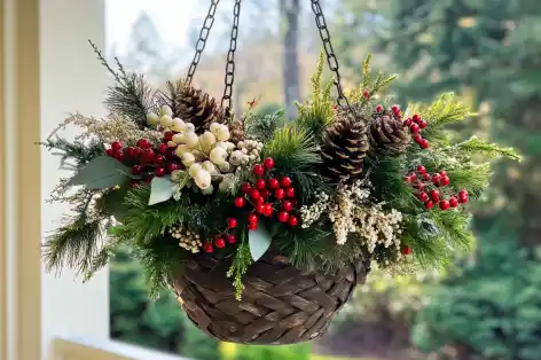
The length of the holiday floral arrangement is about 2.0 feet.
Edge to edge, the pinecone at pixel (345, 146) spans 0.2 feet.
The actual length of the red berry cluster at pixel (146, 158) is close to 0.3 feet.
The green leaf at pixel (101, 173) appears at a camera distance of 4.0 feet.
